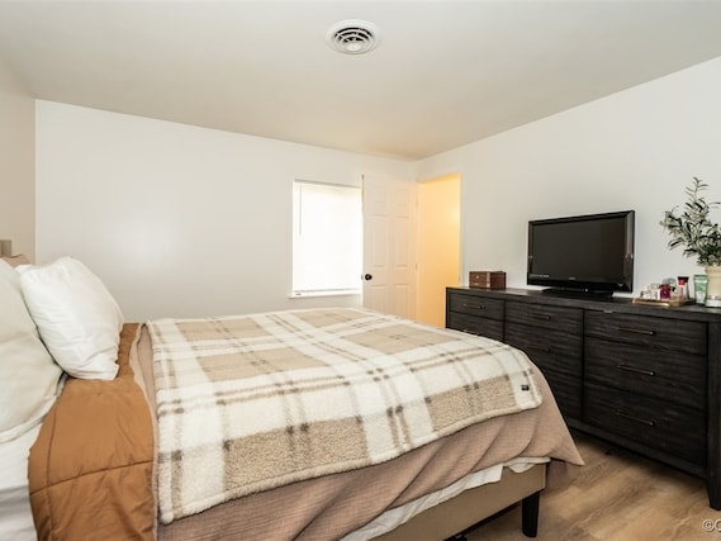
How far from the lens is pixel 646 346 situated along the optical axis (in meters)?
2.12

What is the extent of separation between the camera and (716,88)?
229 cm

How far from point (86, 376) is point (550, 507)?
208 centimetres

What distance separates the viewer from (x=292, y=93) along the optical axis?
2946mm

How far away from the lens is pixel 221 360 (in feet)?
5.00

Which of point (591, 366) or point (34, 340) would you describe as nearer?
point (34, 340)

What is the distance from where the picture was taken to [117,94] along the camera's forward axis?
120 inches

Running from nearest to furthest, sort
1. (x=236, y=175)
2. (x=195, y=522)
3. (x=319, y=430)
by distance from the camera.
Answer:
(x=195, y=522) → (x=319, y=430) → (x=236, y=175)

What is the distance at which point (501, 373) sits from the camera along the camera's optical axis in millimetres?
1537

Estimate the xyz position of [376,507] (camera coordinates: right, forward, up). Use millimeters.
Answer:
(52, 1173, -714)

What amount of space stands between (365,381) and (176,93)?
9.16 ft

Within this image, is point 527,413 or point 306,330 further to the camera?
point 306,330

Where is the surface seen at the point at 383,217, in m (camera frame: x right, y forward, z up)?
(0.28, 4.66, 0.64)

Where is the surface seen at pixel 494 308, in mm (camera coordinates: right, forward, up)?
(1102, 3138, -311)

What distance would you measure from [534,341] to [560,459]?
127 cm

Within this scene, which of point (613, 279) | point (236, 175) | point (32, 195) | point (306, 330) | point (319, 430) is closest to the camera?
point (319, 430)

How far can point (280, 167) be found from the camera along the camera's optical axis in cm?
416

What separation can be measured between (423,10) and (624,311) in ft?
6.53

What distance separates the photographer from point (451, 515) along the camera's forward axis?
55.7 inches

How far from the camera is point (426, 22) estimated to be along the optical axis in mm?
2024

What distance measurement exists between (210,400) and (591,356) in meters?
2.29

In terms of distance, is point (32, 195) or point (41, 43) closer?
point (41, 43)

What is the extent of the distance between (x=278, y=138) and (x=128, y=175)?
142 centimetres
